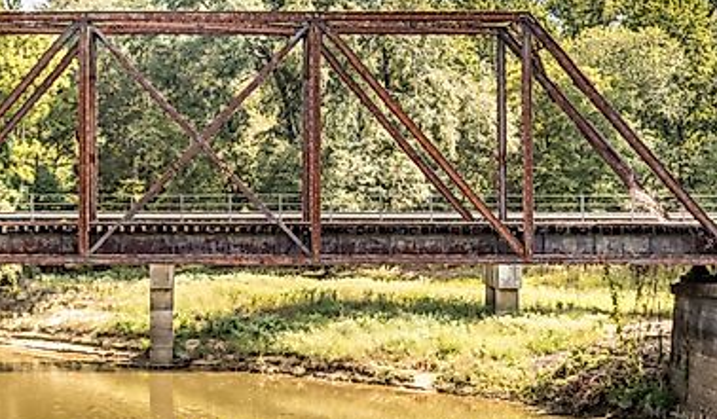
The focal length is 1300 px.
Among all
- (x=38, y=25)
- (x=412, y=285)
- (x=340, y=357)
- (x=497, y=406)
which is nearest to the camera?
(x=38, y=25)

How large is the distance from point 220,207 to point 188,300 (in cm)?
779

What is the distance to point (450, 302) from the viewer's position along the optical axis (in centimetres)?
6008

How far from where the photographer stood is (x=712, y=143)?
73.0 metres

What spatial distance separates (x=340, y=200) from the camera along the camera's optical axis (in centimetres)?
6442

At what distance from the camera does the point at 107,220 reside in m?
39.5

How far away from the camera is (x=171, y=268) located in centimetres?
5393

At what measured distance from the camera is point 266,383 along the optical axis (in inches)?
2014

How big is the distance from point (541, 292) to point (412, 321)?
25.9 ft

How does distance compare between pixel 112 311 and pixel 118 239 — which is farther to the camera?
pixel 112 311

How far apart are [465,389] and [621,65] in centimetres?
3462

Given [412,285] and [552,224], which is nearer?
[552,224]

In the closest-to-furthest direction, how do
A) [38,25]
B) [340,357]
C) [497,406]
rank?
1. [38,25]
2. [497,406]
3. [340,357]

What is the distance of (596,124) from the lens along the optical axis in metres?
71.7

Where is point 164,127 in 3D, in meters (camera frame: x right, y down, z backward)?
(-10.74, -4.52, -71.52)

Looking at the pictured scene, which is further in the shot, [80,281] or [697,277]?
[80,281]

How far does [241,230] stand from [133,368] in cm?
1706

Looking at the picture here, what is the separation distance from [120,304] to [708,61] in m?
39.2

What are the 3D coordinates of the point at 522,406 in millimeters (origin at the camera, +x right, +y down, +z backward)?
(5610, 6807, -45862)

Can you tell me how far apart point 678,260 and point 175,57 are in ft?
113

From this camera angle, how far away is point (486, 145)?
72.8 m

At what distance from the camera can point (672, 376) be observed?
142 feet

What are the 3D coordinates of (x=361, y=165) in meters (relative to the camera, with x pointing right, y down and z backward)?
(0.11, -2.18, -65.60)
